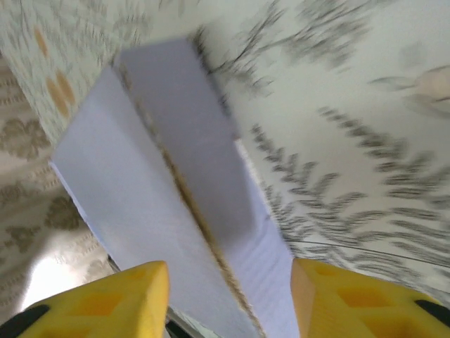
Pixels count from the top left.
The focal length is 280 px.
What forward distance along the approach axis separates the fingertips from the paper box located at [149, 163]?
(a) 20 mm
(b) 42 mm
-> (a)
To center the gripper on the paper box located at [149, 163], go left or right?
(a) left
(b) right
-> (a)
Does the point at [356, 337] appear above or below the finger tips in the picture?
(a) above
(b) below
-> (b)
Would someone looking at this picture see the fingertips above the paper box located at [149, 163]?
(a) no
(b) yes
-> (a)
